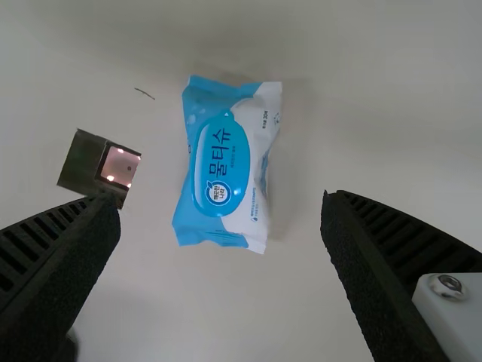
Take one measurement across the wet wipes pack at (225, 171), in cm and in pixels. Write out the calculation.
Actual span ≈ 14.0 cm
Opposite edges: (220, 245), (233, 86)
Span in the image = √((233 - 220)² + (245 - 86)²) = 160 px
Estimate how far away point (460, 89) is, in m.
0.278
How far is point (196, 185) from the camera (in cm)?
23.4
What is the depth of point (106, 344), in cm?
29.4
